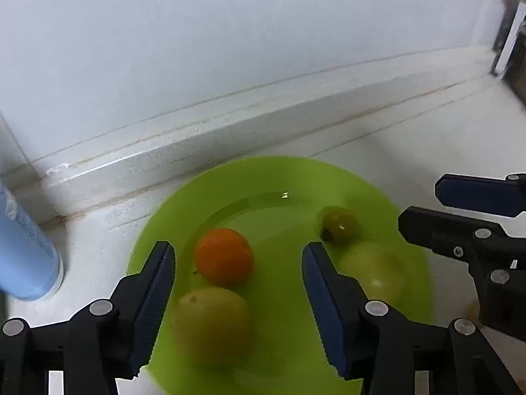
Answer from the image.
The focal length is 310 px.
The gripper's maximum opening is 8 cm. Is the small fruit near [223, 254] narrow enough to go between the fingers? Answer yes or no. yes
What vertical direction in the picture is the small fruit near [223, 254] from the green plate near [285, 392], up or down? up
